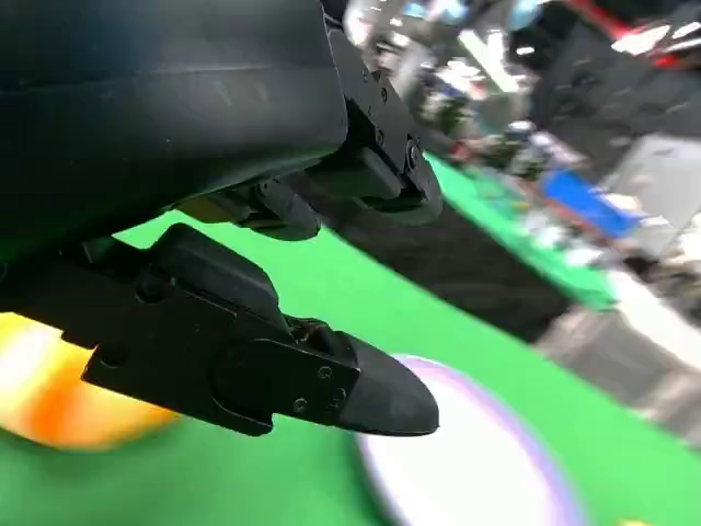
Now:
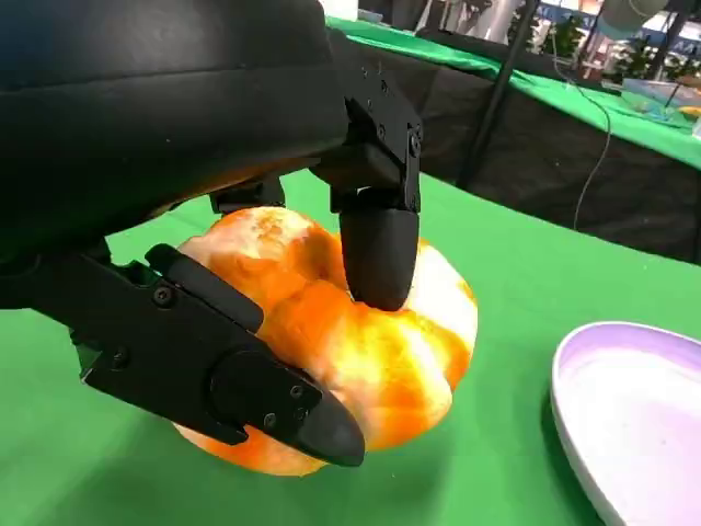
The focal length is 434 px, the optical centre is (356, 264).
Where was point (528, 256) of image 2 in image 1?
[369, 299]
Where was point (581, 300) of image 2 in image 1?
[398, 339]
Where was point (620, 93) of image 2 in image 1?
[475, 179]
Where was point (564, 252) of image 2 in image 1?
[397, 300]
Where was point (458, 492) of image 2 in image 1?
[274, 458]
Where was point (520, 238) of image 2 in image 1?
[367, 283]
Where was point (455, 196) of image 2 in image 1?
[323, 237]
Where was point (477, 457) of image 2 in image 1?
[293, 437]
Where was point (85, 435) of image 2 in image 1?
out of view
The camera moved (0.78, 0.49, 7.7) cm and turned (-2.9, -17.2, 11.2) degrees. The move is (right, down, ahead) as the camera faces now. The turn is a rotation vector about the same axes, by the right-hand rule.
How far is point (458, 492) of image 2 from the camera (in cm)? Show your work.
Same point in image 1: (274, 458)
Lens distortion: small
Without the rotation = (274, 458) rotated by (2.9, 17.2, -11.2) degrees = (441, 432)
Shift in y = 432 − 492 = -60 px
Pixels from centre = 432 − 264 = 168 px
Depth = (focal length × move down − pixels from centre × move ahead) ÷ shift = (434 × 0.49 − 168 × 7.7) ÷ (-60) = (212.66 − 1293.6) ÷ (-60) = -1080.94 ÷ (-60) = 18.0 cm
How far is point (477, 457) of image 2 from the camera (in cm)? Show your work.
Same point in image 1: (293, 437)
Lens distortion: small
Without the rotation = (293, 437) rotated by (2.9, 17.2, -11.2) degrees = (456, 410)
Shift in y = 410 − 457 = -47 px
Pixels from centre = 410 − 264 = 146 px
Depth = (focal length × move down − pixels from centre × move ahead) ÷ shift = (434 × 0.49 − 146 × 7.7) ÷ (-47) = (212.66 − 1124.2) ÷ (-47) = -911.54 ÷ (-47) = 19.4 cm
